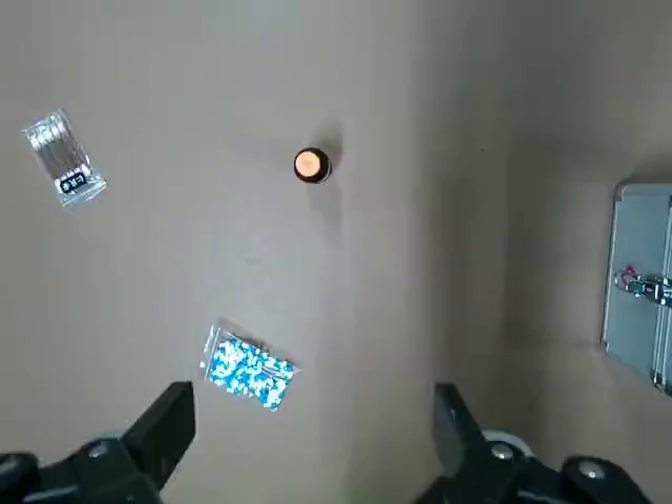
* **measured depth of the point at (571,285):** 0.593 m.
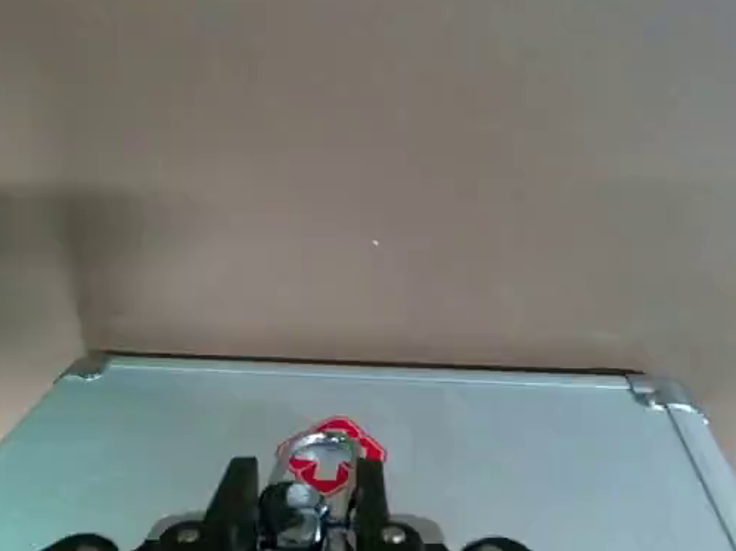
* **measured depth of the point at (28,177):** 0.211 m.
